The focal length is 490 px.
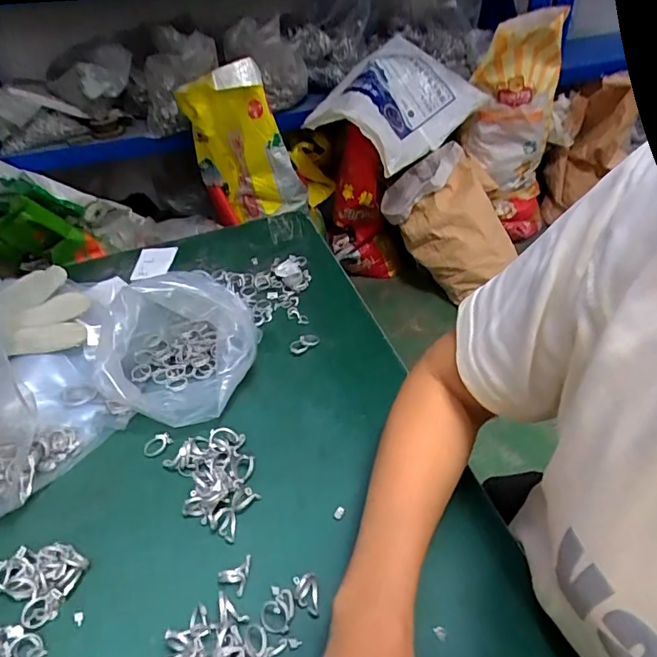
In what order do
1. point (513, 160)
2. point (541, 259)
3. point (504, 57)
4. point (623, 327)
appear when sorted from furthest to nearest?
1. point (513, 160)
2. point (504, 57)
3. point (541, 259)
4. point (623, 327)

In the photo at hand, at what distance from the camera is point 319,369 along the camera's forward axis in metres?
0.539

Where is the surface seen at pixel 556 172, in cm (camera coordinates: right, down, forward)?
(90.5, -61.9, 194.9)

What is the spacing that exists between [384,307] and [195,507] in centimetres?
132.7

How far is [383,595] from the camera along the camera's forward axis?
0.926 feet

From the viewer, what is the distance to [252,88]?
55.89 inches

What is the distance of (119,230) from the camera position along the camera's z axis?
167.2cm

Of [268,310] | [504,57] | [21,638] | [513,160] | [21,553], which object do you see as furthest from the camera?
[513,160]

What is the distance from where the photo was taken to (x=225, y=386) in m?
0.489

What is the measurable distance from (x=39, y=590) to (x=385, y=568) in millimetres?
270

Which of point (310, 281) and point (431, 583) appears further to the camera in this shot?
point (310, 281)

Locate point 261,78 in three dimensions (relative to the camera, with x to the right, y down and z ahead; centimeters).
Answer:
(-19.7, -73.4, 143.6)

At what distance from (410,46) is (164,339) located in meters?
1.473

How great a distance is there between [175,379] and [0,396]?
17.0cm

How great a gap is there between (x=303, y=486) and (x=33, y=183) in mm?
1413

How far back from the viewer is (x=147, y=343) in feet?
1.902

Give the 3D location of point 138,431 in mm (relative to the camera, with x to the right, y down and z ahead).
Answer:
(-190, 103, 490)

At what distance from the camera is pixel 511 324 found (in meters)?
0.311

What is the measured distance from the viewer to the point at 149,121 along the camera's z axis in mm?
1719

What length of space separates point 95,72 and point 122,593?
188.0cm

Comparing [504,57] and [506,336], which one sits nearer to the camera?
[506,336]

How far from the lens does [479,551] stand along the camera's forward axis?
1.245 feet
